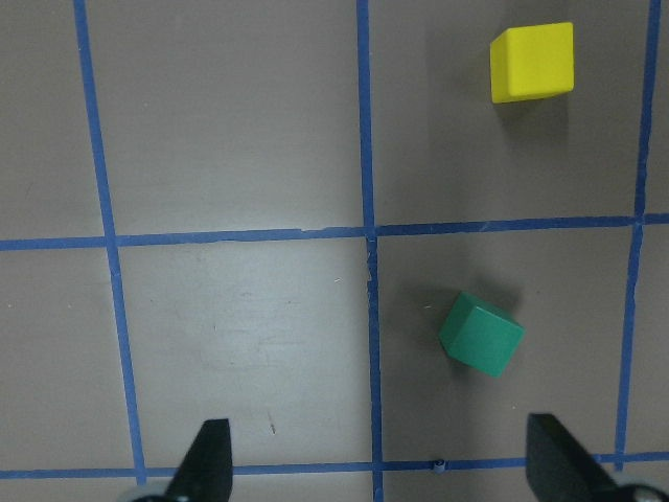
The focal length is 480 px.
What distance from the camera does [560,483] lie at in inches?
4.82

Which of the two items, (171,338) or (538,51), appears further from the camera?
(171,338)

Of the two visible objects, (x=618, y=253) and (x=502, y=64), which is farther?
(x=618, y=253)

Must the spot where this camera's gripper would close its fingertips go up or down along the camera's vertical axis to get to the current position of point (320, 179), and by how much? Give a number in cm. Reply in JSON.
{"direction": "up", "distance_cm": 12.3}

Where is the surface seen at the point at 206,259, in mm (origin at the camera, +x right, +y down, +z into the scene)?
(-121, 6, 449)

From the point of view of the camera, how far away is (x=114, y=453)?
488mm

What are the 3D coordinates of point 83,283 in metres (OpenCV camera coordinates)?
(-0.238, 0.029, 0.455)

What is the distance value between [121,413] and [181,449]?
0.069m

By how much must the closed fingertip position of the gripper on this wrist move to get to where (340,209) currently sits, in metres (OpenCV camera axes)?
(-0.010, -0.097, 0.279)

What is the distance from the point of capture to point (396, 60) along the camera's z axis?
1.358 feet

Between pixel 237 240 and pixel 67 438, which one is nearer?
pixel 237 240

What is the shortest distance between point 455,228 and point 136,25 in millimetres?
328

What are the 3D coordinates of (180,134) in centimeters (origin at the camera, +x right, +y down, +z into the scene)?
(-13.8, -10.5, 42.8)

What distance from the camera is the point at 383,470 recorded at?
1.602 feet

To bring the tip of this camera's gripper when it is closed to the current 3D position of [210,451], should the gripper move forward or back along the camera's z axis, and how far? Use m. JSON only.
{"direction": "back", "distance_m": 0.035}

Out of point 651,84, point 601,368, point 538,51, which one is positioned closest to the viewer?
point 538,51

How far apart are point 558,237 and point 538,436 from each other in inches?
13.59

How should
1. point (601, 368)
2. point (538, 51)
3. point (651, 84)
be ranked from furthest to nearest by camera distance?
point (601, 368) > point (651, 84) > point (538, 51)

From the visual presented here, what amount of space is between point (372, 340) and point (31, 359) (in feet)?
1.087

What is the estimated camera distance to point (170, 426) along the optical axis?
18.97 inches

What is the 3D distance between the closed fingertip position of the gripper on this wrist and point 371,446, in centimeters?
35.1

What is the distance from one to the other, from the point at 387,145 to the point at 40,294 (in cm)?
35.2

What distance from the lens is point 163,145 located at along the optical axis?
0.430 meters

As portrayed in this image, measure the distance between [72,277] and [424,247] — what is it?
330 mm

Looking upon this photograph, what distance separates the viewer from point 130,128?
42.8 cm

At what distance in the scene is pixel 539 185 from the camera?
0.433 m

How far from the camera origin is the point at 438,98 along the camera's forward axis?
0.420 m
